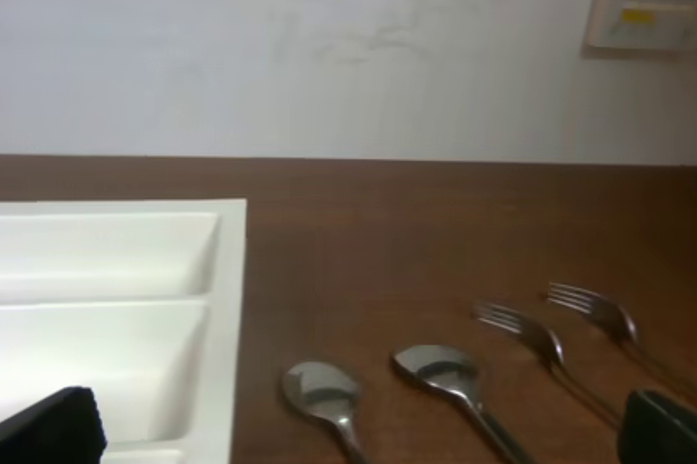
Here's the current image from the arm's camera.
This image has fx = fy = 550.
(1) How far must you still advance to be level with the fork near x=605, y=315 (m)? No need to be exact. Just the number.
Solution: 0.26
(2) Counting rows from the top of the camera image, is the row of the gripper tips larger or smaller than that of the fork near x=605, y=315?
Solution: larger
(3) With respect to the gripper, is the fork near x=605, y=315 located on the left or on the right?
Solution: right
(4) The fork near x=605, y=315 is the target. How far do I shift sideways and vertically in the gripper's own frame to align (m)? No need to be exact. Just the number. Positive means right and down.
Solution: 0.18, 0.16
